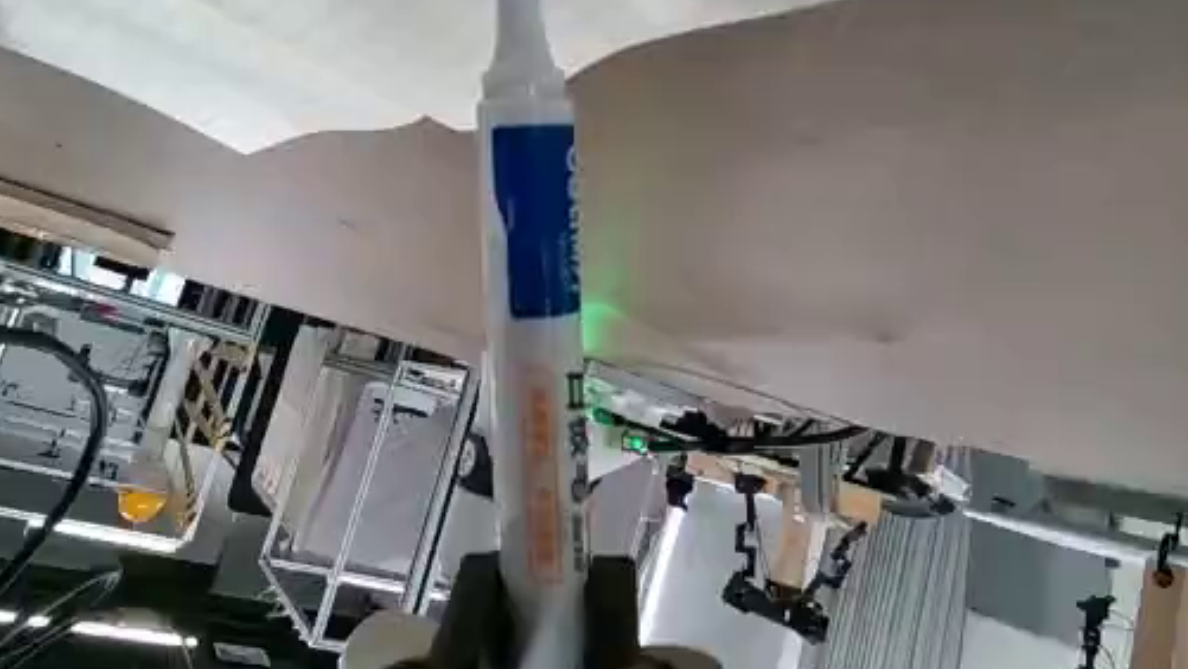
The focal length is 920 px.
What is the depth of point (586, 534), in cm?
13.8
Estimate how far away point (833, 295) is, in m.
0.34
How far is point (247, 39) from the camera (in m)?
0.20
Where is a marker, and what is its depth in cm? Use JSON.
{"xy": [527, 383], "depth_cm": 12.9}
